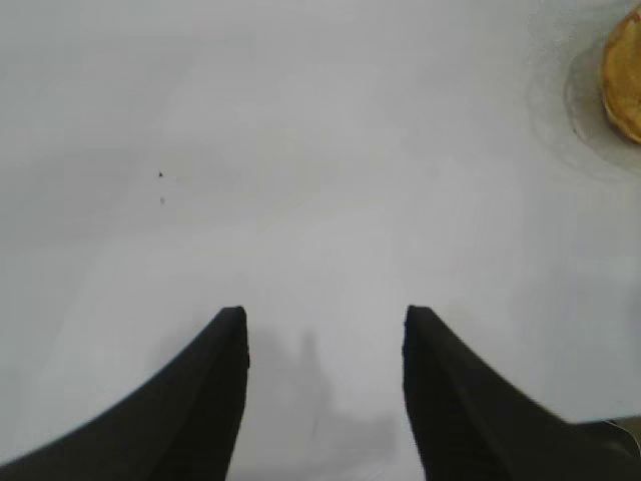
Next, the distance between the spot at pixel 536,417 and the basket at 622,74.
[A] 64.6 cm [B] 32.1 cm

B

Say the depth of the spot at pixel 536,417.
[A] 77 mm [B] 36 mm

A

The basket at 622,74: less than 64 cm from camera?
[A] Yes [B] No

A

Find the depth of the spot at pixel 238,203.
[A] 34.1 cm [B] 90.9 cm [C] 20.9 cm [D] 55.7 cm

A

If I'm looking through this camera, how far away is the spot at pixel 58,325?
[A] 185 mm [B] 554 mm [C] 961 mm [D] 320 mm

D

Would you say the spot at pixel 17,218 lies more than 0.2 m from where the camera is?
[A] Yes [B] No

A

